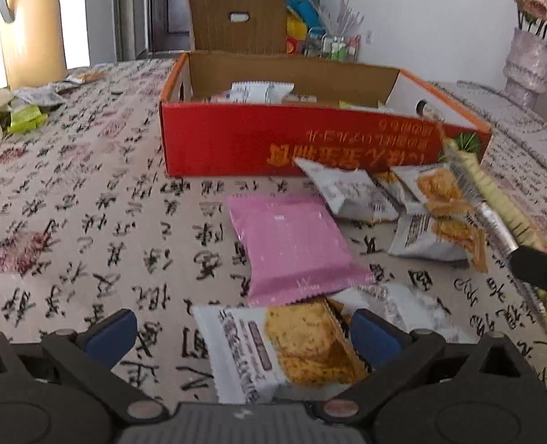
What's the depth to the box at <295, 144>? Answer in a sentence.
The z-distance from the camera to the box at <295, 144> is 274 mm.
80 mm — is the pink packet at <290, 252> closer than that to the camera? True or false?
false
the depth at the white cracker packet at <282, 351>? Answer in a sentence.
Along the camera's viewing axis, the white cracker packet at <282, 351> is 132 mm out.
Based on this photo, what's the distance between the box at <295, 144> and the white cracker packet at <282, 351>? Answer in a sentence.
In the real scene, the box at <295, 144> and the white cracker packet at <282, 351> are separated by 184 mm, point to point.
Between the tan thermos jug at <28, 25> and the pink packet at <290, 252>, what's the distance? Reply in plain English.
Straight-line distance, the tan thermos jug at <28, 25> to the pink packet at <290, 252>: 647 mm.
